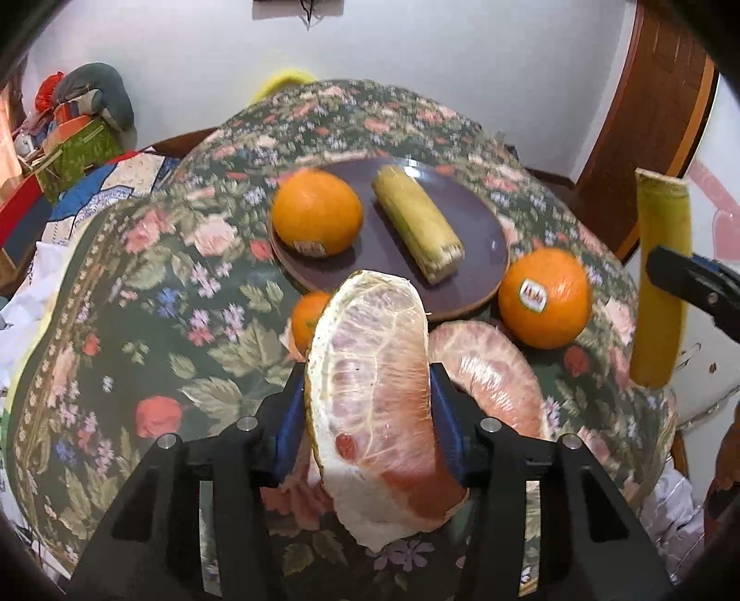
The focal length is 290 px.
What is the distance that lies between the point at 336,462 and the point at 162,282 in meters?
0.17

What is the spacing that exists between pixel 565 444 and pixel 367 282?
0.10m

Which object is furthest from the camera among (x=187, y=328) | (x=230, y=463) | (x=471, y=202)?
(x=471, y=202)

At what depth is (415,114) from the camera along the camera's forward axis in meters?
0.48

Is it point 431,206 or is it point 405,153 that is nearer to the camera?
point 431,206

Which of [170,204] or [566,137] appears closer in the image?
[170,204]

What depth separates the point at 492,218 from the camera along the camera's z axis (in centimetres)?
23.6

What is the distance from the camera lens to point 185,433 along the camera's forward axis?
105 mm

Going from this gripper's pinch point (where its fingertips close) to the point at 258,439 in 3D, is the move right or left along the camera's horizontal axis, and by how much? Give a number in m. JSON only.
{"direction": "left", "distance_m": 0.032}

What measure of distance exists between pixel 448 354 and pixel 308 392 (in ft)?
0.25

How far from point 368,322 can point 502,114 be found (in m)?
1.86

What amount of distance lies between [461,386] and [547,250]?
10.5cm

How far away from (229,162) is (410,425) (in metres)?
0.37

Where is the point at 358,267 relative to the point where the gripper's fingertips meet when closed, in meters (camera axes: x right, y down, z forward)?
(-0.008, -0.056, 0.069)

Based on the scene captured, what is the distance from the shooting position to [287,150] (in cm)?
34.9

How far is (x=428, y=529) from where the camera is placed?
0.08 meters

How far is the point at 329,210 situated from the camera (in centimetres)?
16.9

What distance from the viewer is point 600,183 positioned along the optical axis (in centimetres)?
146.5

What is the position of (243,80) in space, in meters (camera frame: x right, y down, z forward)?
(-0.606, -1.041, 0.958)

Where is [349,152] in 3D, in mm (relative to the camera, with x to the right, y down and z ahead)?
(-27, -191, 340)

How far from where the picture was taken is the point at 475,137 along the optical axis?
48.3 centimetres

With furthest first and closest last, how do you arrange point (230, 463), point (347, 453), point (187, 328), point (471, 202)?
point (471, 202) > point (187, 328) > point (347, 453) > point (230, 463)

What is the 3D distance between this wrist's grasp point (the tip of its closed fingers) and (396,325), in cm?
2.9

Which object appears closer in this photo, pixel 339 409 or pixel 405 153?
pixel 339 409

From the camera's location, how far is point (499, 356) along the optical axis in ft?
0.45

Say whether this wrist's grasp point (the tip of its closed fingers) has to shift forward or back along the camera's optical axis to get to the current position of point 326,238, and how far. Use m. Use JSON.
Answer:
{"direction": "forward", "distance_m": 0.043}

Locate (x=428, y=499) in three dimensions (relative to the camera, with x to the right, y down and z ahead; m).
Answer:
(0.021, 0.073, 0.083)
